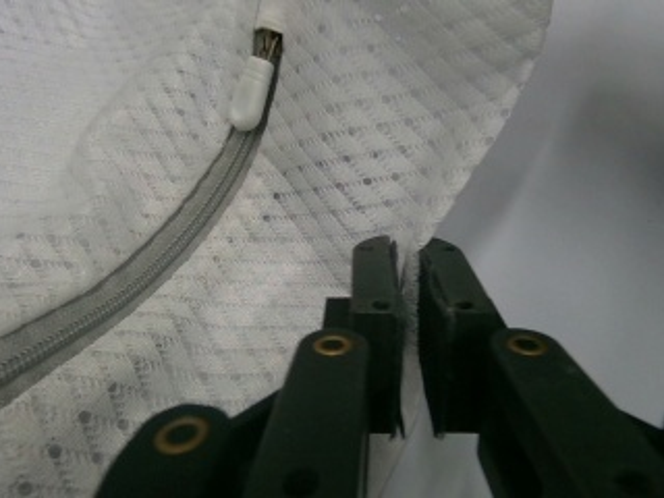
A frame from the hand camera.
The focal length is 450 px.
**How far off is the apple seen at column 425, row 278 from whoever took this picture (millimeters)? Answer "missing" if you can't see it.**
missing

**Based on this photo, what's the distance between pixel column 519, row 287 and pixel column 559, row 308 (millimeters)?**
Approx. 11 millimeters

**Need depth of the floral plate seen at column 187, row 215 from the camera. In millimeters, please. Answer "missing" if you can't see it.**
missing

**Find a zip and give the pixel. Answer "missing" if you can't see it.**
column 123, row 281

